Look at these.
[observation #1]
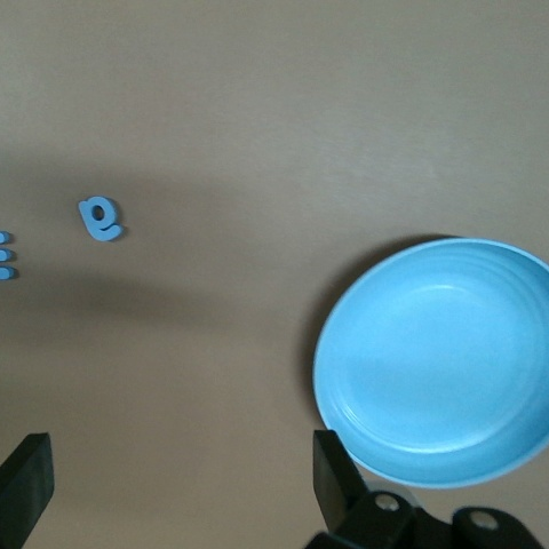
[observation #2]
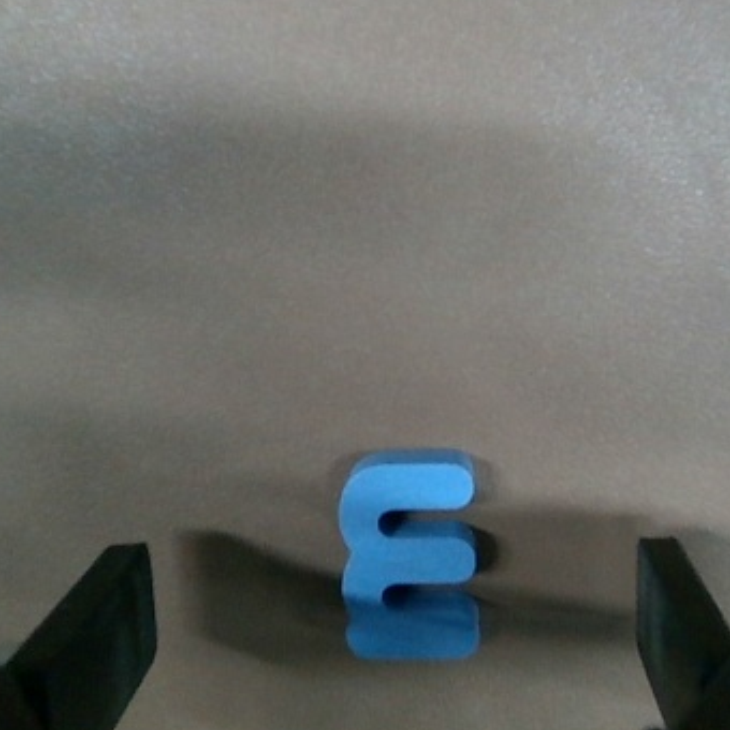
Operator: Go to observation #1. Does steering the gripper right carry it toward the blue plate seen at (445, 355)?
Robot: Yes
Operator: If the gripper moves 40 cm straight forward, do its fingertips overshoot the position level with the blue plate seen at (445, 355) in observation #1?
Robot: Yes
